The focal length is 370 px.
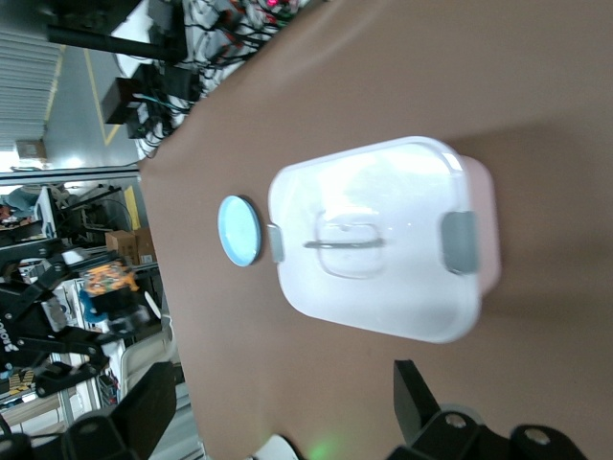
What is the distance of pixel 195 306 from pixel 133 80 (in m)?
0.785

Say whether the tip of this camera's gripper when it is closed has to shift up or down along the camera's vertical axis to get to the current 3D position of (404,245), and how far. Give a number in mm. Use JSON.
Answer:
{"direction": "up", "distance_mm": 43}

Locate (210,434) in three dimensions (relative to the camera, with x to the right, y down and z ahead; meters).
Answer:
(-0.368, 0.758, 1.374)

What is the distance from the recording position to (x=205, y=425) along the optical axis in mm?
1393

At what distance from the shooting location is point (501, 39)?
0.459m

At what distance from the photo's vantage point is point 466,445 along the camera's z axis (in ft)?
0.308

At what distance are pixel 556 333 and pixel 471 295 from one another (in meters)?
0.176

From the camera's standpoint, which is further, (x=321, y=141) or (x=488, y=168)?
(x=321, y=141)

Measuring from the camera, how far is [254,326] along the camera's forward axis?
1008 mm

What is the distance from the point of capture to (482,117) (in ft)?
1.610

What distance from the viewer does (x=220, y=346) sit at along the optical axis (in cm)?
118.8

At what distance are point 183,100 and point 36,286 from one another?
924 mm

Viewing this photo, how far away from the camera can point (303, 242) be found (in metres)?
0.566

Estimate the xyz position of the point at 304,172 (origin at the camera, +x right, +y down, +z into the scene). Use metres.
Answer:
(-0.007, -0.085, 0.542)

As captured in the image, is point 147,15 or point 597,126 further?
point 147,15

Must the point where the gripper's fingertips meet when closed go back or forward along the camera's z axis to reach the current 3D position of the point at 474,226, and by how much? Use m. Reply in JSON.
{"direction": "forward", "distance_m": 0.210}

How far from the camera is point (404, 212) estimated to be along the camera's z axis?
1.393ft

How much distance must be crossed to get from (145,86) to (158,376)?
1.271 metres

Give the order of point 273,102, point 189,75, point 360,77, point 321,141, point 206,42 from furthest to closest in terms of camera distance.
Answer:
point 189,75 > point 206,42 > point 273,102 > point 321,141 > point 360,77

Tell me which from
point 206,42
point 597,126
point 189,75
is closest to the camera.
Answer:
point 597,126

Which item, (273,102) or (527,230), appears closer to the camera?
(527,230)

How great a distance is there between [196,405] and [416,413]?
5.004ft

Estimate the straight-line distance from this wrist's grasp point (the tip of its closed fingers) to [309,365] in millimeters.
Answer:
731

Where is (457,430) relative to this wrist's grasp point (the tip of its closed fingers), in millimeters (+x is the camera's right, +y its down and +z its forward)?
(51, -6, -65)

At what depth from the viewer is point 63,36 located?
0.927 m

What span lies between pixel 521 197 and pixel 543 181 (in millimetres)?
32

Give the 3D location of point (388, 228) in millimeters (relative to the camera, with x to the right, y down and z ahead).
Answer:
(96, -4, 446)
